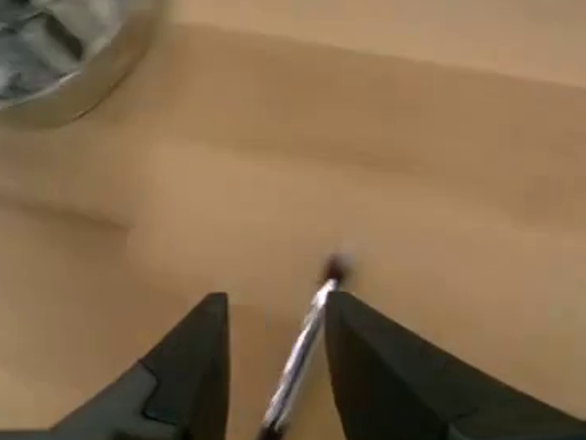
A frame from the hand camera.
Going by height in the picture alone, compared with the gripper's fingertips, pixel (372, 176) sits higher.
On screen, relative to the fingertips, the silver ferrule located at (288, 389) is lower.
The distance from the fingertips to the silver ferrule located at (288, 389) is 2.0 in.
